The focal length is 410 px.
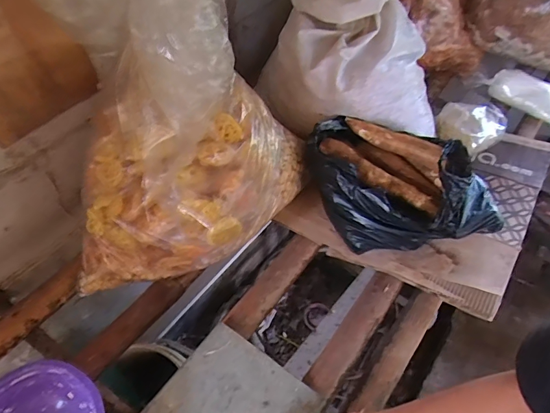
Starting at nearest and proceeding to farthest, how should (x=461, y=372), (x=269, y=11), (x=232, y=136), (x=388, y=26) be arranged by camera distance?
(x=232, y=136), (x=388, y=26), (x=269, y=11), (x=461, y=372)

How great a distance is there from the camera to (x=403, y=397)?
56.57 inches

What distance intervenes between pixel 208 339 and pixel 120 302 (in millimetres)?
502

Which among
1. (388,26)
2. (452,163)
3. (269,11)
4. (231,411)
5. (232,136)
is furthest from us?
(269,11)

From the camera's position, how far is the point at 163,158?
1.925 ft

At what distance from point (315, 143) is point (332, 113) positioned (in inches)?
4.97

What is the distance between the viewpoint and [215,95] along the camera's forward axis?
509mm

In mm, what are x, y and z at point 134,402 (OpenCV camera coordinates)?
(-337, 470, 982)

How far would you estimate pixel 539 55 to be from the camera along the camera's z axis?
101.0 centimetres

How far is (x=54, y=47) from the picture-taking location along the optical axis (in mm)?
648

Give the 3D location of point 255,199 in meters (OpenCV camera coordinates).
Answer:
(-0.031, -0.011, 0.646)

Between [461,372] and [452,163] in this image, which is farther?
[461,372]

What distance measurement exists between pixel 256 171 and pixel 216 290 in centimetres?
111.8

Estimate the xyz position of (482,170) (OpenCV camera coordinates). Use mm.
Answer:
(437, -76, 859)

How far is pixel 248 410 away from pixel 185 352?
0.562m

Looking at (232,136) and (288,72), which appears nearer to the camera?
(232,136)

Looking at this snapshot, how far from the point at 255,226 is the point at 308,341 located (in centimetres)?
46.4

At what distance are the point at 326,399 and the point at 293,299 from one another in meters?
1.119

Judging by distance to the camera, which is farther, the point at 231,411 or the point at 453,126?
the point at 453,126

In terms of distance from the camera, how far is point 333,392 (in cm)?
59.3

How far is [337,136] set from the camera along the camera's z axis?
0.752 metres

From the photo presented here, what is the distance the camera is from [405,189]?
2.357 feet

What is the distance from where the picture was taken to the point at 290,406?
573 mm
